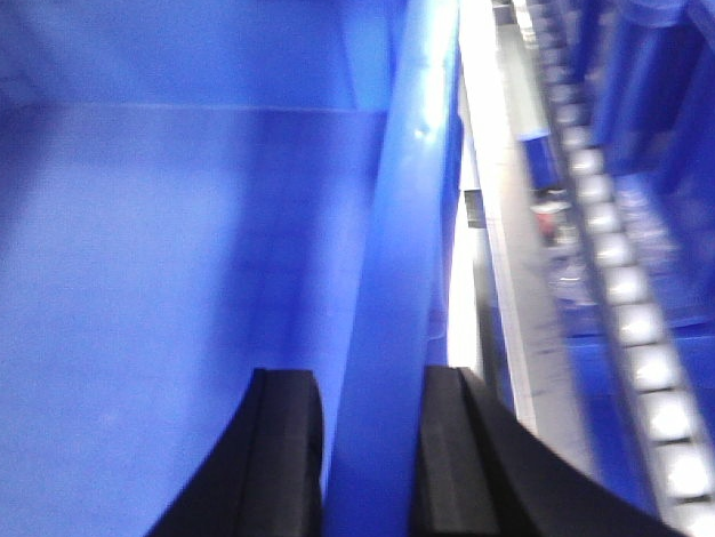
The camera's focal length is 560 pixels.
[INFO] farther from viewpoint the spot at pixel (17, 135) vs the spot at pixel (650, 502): The spot at pixel (17, 135)
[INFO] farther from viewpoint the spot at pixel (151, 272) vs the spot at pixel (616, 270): The spot at pixel (616, 270)
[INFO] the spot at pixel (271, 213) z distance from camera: 33.1 cm
